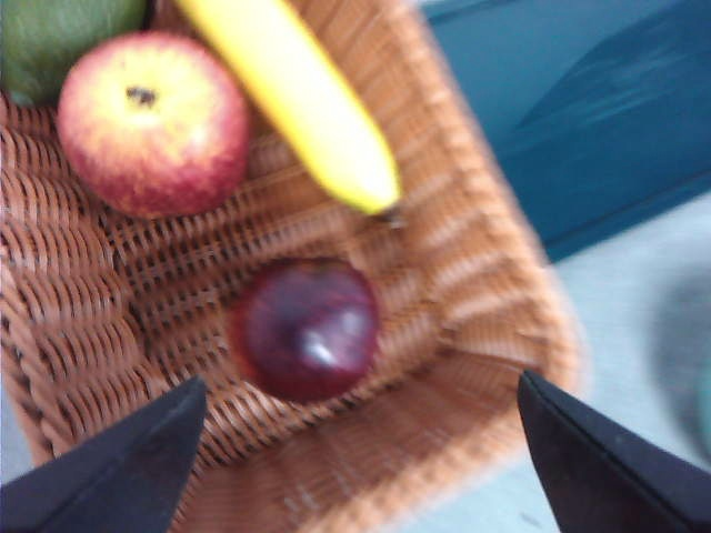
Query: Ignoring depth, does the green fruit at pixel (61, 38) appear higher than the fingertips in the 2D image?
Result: Yes.
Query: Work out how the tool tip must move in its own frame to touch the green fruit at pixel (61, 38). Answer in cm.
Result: Using the gripper's own axes, the move from the fingertips to the green fruit at pixel (61, 38) is 11.9 cm to the left, 8.6 cm up and 11.1 cm forward.
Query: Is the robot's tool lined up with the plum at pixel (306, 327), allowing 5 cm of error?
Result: yes
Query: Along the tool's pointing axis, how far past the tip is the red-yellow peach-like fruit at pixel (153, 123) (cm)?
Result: About 7.8 cm, forward only.
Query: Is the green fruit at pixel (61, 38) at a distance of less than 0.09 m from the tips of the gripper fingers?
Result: no
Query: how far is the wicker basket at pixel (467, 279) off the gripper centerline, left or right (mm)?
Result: My estimate is 46 mm to the right.
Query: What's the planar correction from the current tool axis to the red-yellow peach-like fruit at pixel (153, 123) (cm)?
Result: The sideways and vertical offset from the gripper's axis to the red-yellow peach-like fruit at pixel (153, 123) is 7.4 cm to the left and 5.6 cm up.
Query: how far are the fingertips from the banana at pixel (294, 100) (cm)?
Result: The gap is 14.1 cm.
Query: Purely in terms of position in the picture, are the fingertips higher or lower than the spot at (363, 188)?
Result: In the picture, the fingertips appear lower than the spot at (363, 188).
